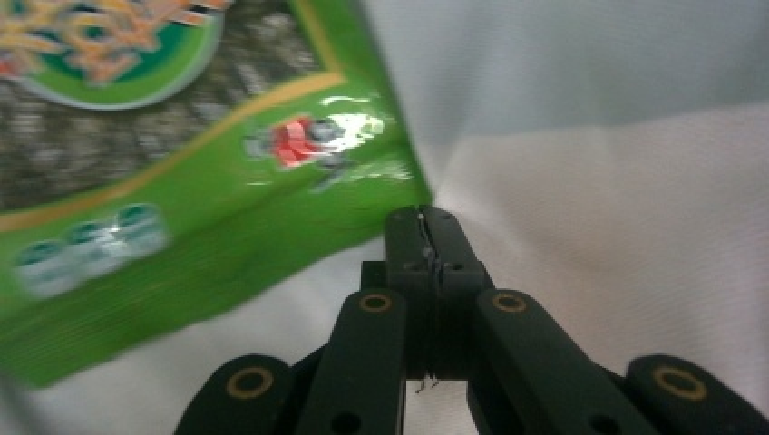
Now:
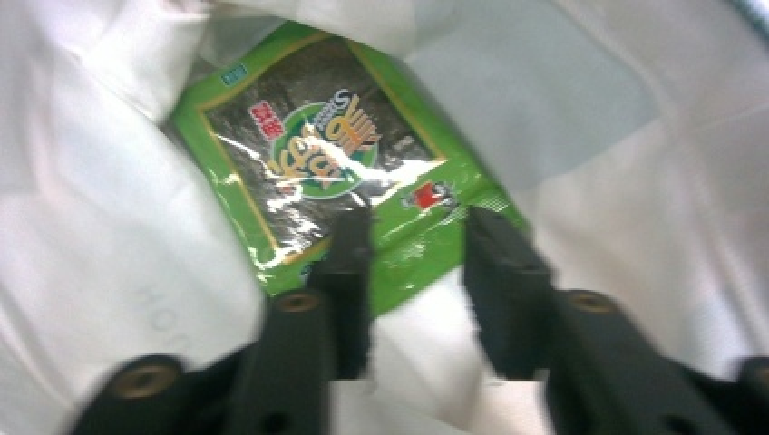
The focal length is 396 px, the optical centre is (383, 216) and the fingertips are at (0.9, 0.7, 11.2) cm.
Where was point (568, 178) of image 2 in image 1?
[512, 145]
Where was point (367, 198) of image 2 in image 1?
[180, 124]
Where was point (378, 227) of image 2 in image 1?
[198, 185]
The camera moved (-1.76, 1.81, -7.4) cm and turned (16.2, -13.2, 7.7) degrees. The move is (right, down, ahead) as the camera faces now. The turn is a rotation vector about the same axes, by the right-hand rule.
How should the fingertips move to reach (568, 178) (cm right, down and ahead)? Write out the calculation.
In image 1: (512, 145)
Lens distortion: small
Without the rotation = (512, 145) rotated by (-16.2, 13.2, -7.7) degrees = (616, 232)
Parallax in y = 232 − 178 = 54 px
Pixels from centre = 232 − 216 = 16 px
Depth = (focal length × move down − pixels from centre × move ahead) ÷ parallax = (396 × 1.81 − 16 × (-7.4)) ÷ 54 = (716.76 − (-118.4)) ÷ 54 = 835.16 ÷ 54 = 15.5 cm
Right of the camera = (x − centre x) × depth ÷ focal length = (568 − 383) × 15.5 ÷ 396 = 7.2 cm
Down from the camera = (y − centre y) × depth ÷ focal length = (178 − 216) × 15.5 ÷ 396 = -1.5 cm
Offset = (right, down, depth) − fingertips = (7.2, -1.5, 15.5) − (0.9, 0.7, 11.2) = (6.3, -2.2, 4.3) cm
Between the fingers? no
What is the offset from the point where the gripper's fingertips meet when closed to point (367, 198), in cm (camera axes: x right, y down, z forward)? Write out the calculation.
In image 1: (180, 124)
Lens distortion: small
Without the rotation = (180, 124) rotated by (-16.2, 13.2, -7.7) degrees = (285, 260)
Parallax in x = 285 − 367 = -82 px
Pixels from centre = 285 − 383 = -98 px
Depth = (focal length × move right − pixels from centre × move ahead) ÷ parallax = (396 × (-1.76) − (-98) × (-7.4)) ÷ (-82) = (-696.96 − 725.2) ÷ (-82) = -1422.16 ÷ (-82) = 17.3 cm
Right of the camera = (x − centre x) × depth ÷ focal length = (367 − 383) × 17.3 ÷ 396 = -0.7 cm
Down from the camera = (y − centre y) × depth ÷ focal length = (198 − 216) × 17.3 ÷ 396 = -0.8 cm
Offset = (right, down, depth) − fingertips = (-0.7, -0.8, 17.3) − (0.9, 0.7, 11.2) = (-1.6, -1.5, 6.1) cm
Between the fingers? no
